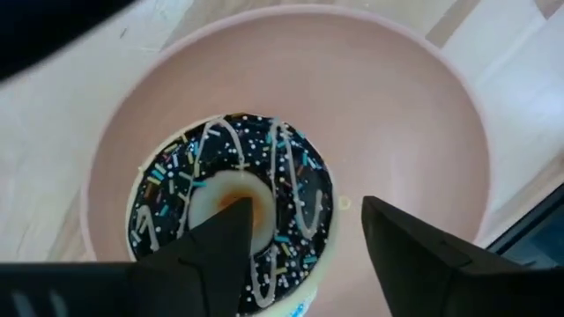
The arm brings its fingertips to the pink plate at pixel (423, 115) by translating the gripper 2 inches to the right, 1 inch up and 2 inches forward.
